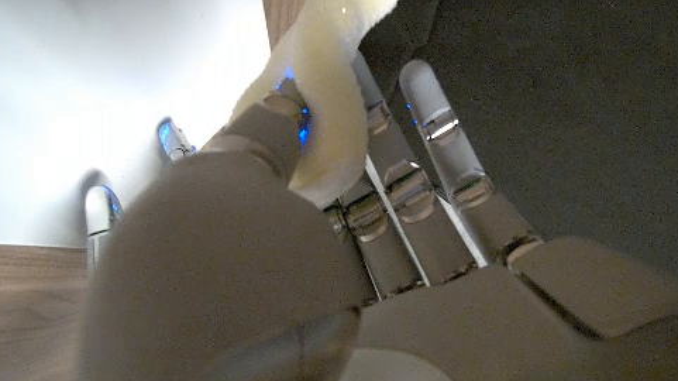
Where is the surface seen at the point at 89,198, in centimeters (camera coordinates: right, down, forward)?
(-16.0, 0.6, 21.9)

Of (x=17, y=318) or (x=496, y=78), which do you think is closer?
(x=17, y=318)

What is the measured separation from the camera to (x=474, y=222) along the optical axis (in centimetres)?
10.2

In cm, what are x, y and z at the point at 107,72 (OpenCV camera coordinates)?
(-12.7, -5.9, 19.1)

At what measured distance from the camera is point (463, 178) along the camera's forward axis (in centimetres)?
11.4

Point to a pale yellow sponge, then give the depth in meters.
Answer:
[331, 52], 0.108 meters

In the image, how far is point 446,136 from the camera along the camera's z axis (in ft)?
0.406

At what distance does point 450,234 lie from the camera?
99 millimetres

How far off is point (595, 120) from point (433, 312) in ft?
1.734

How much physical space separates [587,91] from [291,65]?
477 millimetres

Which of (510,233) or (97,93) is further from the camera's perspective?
(97,93)

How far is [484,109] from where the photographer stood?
0.542 metres

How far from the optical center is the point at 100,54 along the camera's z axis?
0.592ft

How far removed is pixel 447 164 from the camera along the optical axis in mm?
120

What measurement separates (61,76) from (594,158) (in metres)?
0.622

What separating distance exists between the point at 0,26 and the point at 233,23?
13.3cm

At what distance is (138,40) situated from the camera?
0.194 meters

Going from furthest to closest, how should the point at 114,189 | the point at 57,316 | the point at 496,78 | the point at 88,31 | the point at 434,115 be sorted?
the point at 496,78, the point at 57,316, the point at 114,189, the point at 88,31, the point at 434,115
